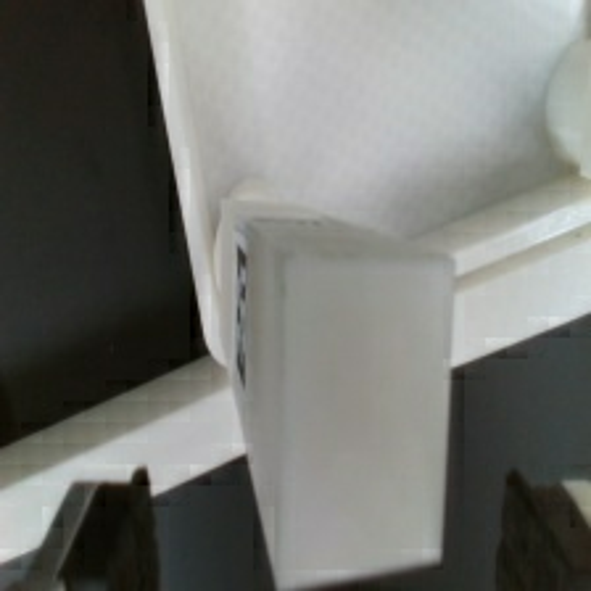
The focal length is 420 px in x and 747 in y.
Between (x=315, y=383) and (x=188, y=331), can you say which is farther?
(x=188, y=331)

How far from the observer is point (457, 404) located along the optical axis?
0.232 meters

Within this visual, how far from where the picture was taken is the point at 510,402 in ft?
0.771

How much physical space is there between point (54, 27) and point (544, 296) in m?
0.232

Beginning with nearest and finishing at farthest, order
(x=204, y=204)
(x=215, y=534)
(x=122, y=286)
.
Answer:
(x=204, y=204)
(x=122, y=286)
(x=215, y=534)

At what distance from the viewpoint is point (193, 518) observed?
232mm

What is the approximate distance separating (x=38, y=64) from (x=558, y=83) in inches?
9.42

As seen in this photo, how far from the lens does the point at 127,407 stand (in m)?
0.204

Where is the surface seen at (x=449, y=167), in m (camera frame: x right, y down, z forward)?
(0.074, -0.034, 0.206)

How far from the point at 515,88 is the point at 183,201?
0.523 feet

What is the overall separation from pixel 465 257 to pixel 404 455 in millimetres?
131

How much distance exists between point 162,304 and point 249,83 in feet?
0.248

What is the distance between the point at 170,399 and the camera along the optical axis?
196mm

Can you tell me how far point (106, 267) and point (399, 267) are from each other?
0.175 m

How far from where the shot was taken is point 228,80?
191 millimetres

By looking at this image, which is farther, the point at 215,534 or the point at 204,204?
the point at 215,534

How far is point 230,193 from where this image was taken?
19.8 centimetres

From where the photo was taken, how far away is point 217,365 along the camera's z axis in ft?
0.672

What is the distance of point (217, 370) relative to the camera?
20.1cm

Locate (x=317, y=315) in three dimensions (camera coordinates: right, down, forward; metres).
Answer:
(0.003, 0.002, 0.068)

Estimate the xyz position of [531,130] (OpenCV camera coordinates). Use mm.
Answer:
(114, -45, 206)

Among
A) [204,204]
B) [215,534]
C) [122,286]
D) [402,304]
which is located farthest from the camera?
[215,534]

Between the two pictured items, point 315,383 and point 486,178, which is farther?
point 486,178
